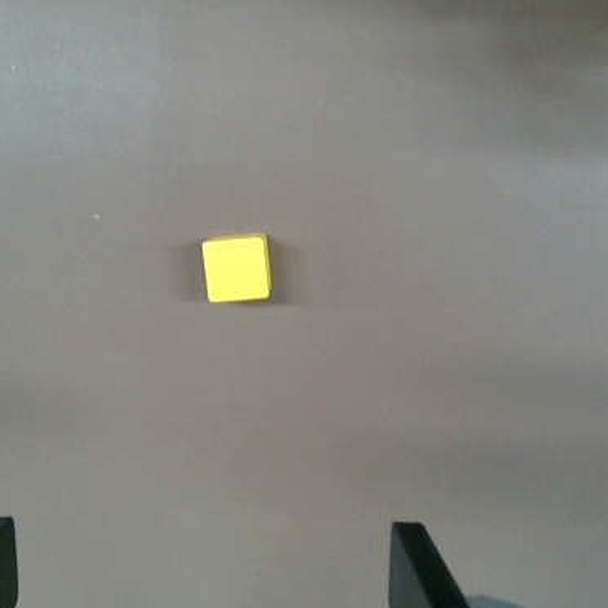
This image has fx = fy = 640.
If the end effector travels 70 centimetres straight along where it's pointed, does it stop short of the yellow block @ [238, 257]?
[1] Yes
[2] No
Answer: [2] No
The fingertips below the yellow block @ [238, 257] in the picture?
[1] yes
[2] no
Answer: [1] yes
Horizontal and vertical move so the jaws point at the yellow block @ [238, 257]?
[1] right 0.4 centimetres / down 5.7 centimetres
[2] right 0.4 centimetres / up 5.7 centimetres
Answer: [2] right 0.4 centimetres / up 5.7 centimetres
